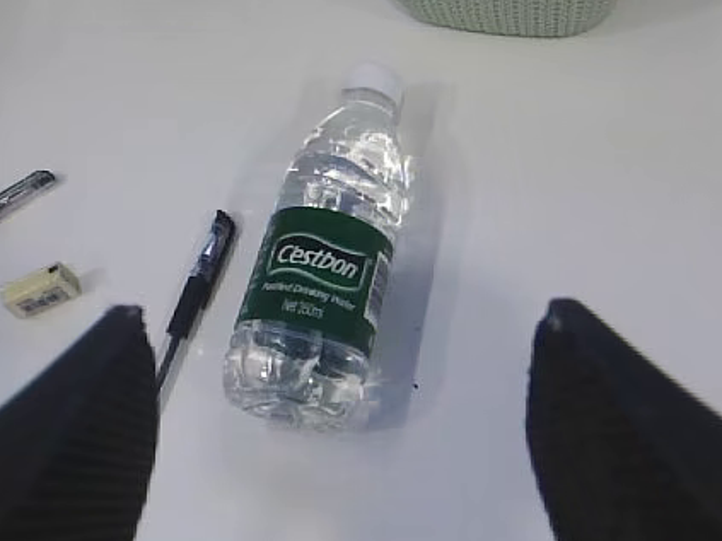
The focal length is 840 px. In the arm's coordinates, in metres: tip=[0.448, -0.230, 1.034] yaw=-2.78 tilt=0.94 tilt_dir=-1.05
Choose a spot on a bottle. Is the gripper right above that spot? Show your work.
Bottle: pixel (318, 267)
Where the gripper would land: (459, 503)
Error right in the picture ≈ -0.048 m
Error up in the picture ≈ 0.088 m
Picture right, in the arm's axes = (cos(yaw), sin(yaw)) = (cos(-2.78), sin(-2.78)) = (-0.935, -0.354)
Picture up, in the arm's axes = (-sin(yaw), cos(yaw)) = (0.354, -0.935)
Move = error right × picture right + error up × picture up = -0.048 × (-0.935, -0.354) + 0.088 × (0.354, -0.935) = (0.076, -0.065) m
Target = tip + move = (0.448, -0.230) + (0.076, -0.065) = (0.524, -0.295) m
Length of the move = √(0.076² + (-0.065)²) = 0.100 m
Lined up (within 0.02 m)? 0.100 ≥ 0.02, so no
